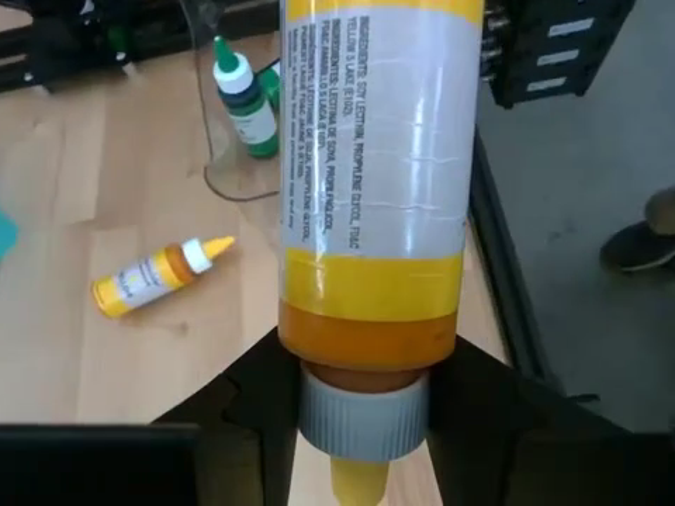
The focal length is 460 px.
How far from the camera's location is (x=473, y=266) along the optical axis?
1.189 ft

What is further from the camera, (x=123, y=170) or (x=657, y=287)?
(x=657, y=287)

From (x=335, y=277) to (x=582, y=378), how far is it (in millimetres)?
1197

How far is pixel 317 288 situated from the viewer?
78 millimetres

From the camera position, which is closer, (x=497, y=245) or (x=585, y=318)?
(x=497, y=245)

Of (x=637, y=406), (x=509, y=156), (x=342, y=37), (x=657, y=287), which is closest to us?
(x=342, y=37)

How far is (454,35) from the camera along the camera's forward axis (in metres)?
0.074

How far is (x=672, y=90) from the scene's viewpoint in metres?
1.393

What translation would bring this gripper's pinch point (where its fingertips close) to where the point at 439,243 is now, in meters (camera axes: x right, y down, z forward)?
(0.013, -0.022, -0.032)

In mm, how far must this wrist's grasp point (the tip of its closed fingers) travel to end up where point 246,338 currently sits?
263

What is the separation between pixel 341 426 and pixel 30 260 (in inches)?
17.21

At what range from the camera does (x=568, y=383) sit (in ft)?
3.561

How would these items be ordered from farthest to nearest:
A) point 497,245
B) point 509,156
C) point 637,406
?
point 509,156
point 637,406
point 497,245

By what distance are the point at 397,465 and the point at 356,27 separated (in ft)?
0.990

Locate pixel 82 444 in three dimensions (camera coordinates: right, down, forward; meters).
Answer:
(-0.020, 0.015, 0.034)

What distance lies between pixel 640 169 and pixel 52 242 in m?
1.422

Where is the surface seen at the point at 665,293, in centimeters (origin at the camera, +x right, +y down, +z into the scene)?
(80.0, 9.8, 114.7)

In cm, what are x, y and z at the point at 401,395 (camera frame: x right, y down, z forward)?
(1.1, 2.6, 8.2)

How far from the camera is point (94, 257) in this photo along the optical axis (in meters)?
0.401

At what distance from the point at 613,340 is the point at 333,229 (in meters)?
1.247

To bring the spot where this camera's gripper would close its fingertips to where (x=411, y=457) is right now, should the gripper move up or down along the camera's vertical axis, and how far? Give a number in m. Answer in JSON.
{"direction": "down", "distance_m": 0.120}

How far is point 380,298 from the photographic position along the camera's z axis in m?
0.076

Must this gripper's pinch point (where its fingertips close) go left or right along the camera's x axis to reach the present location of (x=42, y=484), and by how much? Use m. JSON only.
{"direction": "left", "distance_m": 0.028}

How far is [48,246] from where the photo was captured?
412 mm

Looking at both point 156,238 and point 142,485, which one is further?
point 156,238

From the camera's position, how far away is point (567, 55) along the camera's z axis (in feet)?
1.804
